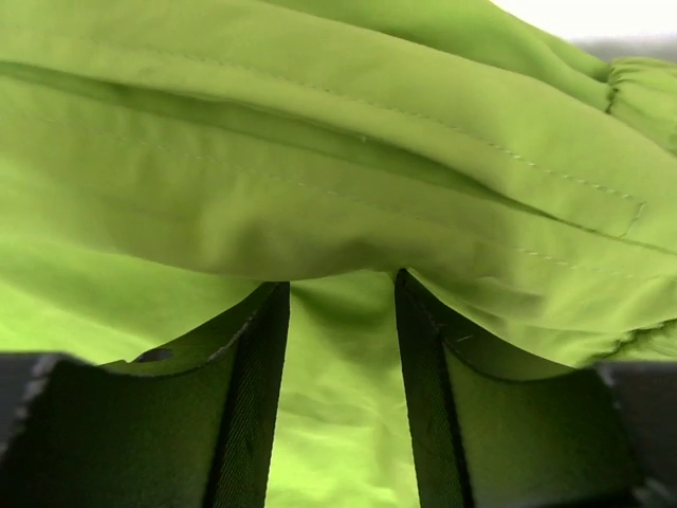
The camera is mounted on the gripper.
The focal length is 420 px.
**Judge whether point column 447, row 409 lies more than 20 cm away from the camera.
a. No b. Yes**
a.

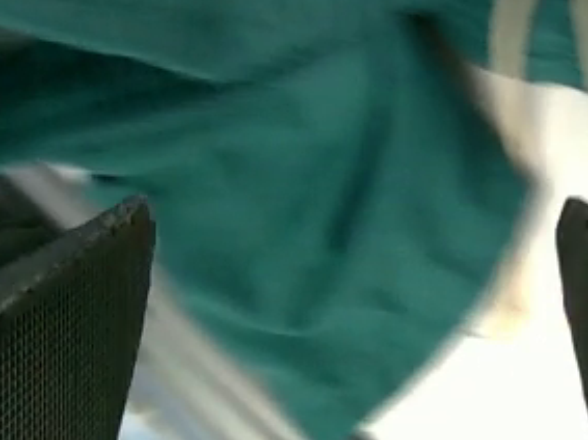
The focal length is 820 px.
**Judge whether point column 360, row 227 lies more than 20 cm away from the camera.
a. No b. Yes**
b.

